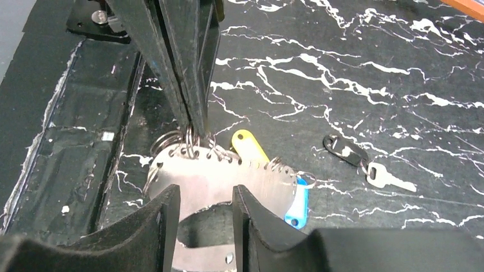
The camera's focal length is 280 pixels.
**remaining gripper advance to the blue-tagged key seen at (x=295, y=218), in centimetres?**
3.2

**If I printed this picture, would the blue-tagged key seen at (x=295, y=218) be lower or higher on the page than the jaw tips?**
lower

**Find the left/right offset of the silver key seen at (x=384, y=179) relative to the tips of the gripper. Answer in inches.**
right 6.9

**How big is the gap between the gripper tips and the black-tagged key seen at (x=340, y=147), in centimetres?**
19.1

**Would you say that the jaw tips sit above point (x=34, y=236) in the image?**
yes

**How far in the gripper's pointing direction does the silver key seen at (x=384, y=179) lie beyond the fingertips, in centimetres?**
7.6

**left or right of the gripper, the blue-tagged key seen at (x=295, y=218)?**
right

